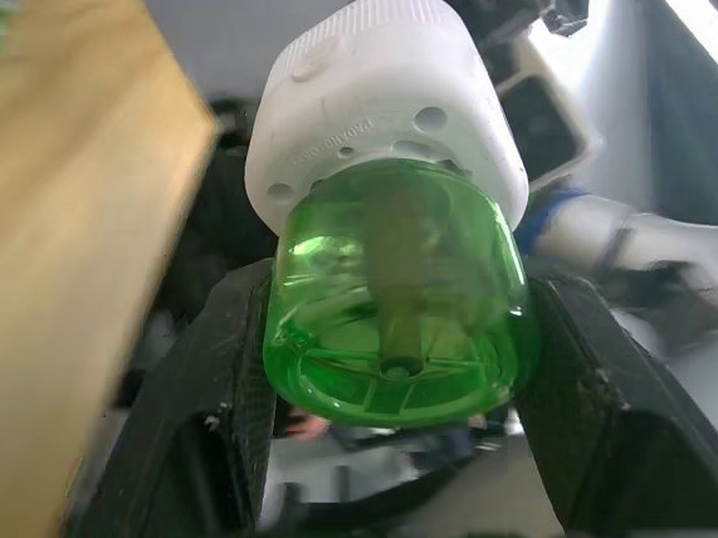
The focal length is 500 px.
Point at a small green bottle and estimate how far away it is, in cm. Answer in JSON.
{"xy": [401, 324], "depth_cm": 6.9}
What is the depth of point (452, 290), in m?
0.068
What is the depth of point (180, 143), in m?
0.557
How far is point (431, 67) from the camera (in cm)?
8.4
